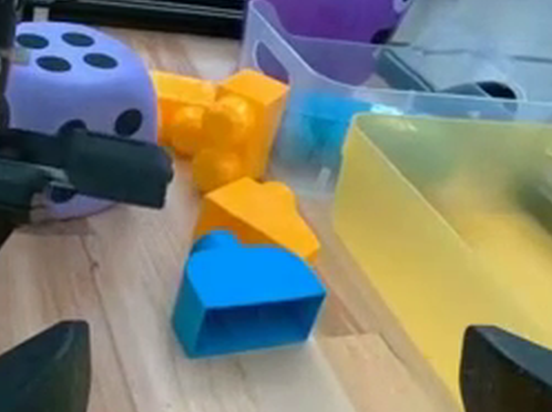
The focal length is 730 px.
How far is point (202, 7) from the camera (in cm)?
66.1
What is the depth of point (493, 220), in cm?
48.8
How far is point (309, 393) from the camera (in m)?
0.322
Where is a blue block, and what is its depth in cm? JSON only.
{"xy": [251, 291], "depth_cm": 32.0}
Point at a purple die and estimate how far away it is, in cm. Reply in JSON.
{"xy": [80, 80], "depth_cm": 34.0}
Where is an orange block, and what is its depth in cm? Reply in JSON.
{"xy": [247, 207], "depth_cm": 37.7}
